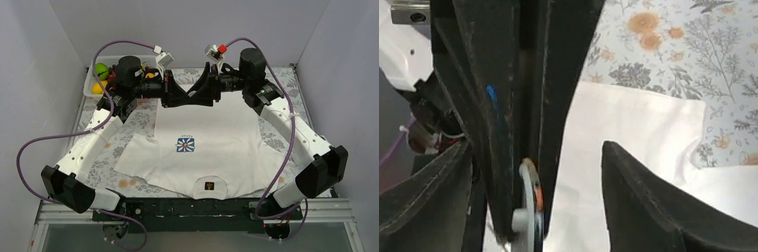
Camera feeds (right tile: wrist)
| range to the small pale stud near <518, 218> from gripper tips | 4 cm |
